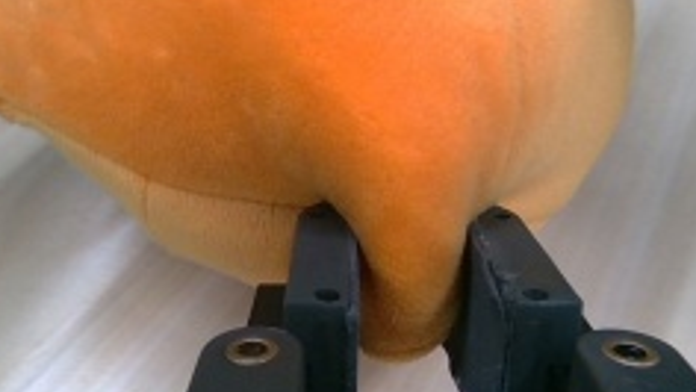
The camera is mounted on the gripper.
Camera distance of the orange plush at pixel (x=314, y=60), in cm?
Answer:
approx. 7.9 centimeters
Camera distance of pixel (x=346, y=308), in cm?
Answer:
approx. 7.3 centimeters
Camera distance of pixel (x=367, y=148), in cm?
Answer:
approx. 8.0 centimeters
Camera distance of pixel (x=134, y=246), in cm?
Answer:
approx. 17.4 centimeters
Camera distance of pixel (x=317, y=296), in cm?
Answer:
approx. 7.6 centimeters
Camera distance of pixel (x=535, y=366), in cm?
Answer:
approx. 7.4 centimeters
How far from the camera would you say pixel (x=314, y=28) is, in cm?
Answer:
approx. 7.8 centimeters
